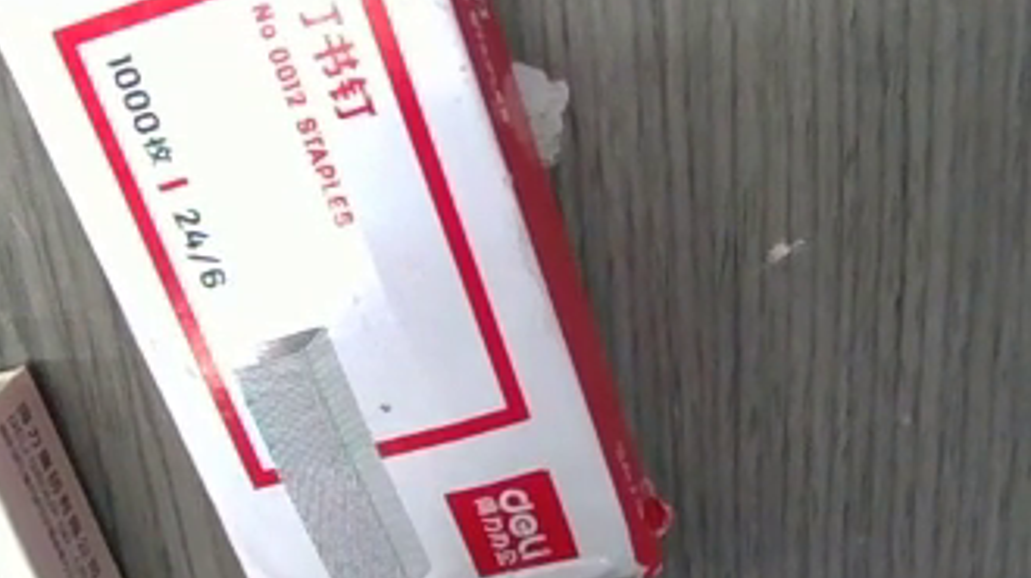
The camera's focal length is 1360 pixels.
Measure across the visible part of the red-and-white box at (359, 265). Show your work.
Real size ≈ 3.8 cm
Edge pixels: (138, 338), (554, 202)
Size in pixels = sqrt((554 - 138)^2 + (338 - 202)^2) = 438 px
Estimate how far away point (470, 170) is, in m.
0.109
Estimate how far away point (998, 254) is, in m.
0.127
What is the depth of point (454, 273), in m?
0.113
